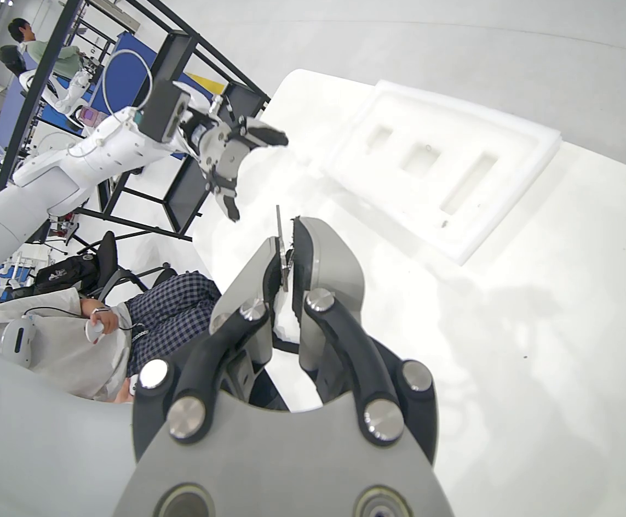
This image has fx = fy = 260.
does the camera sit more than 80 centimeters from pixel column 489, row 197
nope
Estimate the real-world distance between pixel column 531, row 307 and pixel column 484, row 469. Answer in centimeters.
~20.8 centimeters
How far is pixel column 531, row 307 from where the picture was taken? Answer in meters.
~0.332 meters
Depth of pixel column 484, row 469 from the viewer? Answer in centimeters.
~32.8 centimeters
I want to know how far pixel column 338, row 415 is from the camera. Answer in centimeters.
~6.2 centimeters
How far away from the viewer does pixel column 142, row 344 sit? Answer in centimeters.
~90.6 centimeters
